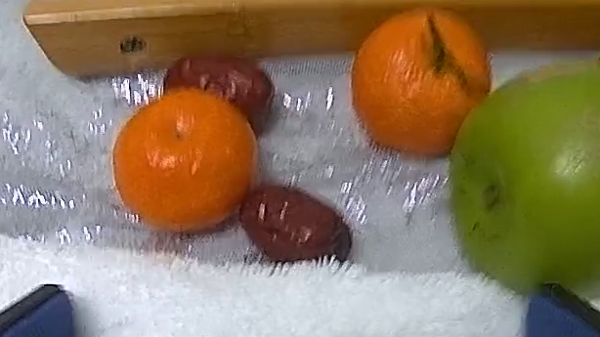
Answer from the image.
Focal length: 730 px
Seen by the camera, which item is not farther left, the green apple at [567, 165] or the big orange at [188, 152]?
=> The green apple
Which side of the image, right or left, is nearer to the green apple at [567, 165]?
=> Right
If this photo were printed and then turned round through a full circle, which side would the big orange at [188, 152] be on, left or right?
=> Left
